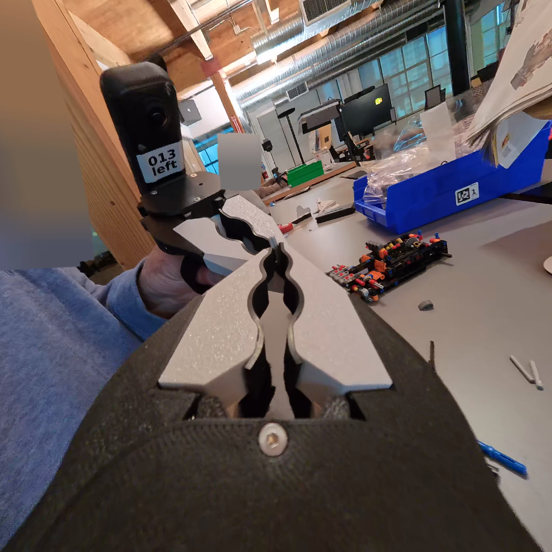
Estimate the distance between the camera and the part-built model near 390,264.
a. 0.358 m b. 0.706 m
a

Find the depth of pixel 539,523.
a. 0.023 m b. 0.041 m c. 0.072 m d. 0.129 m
d

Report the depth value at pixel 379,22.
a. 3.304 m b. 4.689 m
b

